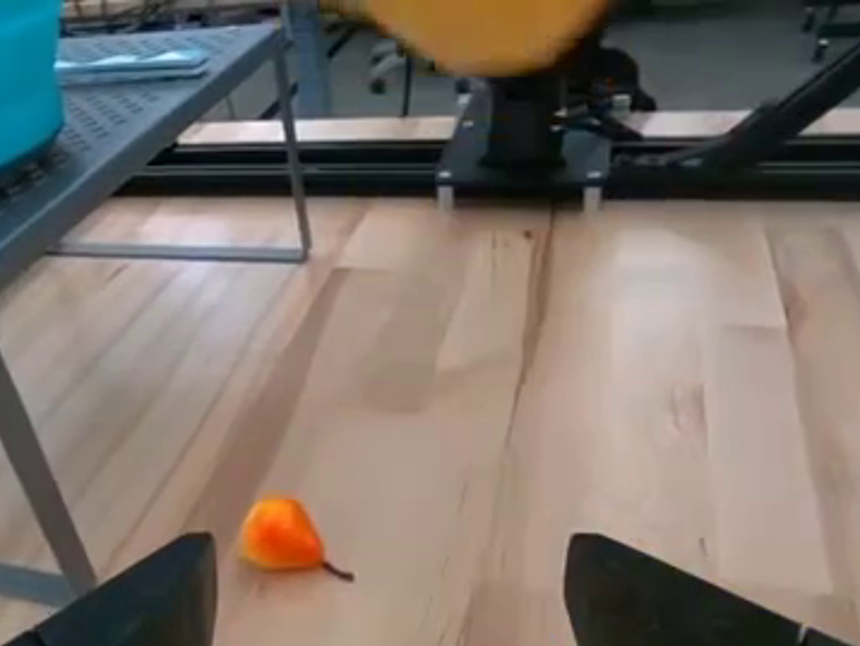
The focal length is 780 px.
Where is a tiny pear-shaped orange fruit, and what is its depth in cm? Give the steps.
Position in the image: (279, 539)
Opposite edges: (294, 568), (302, 508)
Size in pixels = √((302 - 294)² + (568 - 508)²) = 61 px
Actual size ≈ 2.5 cm
Depth = focal length × actual size / size in pixels = 780 × 2.5 / 61 = 32.0 cm
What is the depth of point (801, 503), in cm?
33.2
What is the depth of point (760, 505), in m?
0.33
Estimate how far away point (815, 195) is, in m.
0.53
